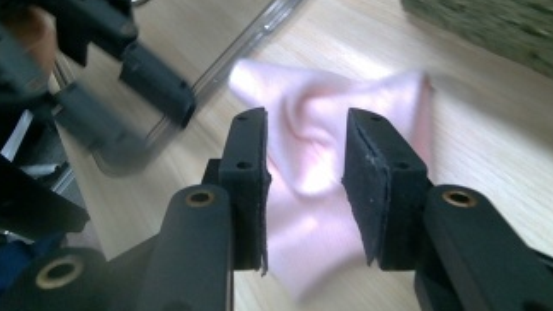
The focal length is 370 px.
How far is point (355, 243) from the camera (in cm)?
14.3
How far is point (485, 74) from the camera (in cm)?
14.8
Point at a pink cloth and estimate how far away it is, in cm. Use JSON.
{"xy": [306, 96], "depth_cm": 17.6}
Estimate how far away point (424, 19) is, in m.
0.170
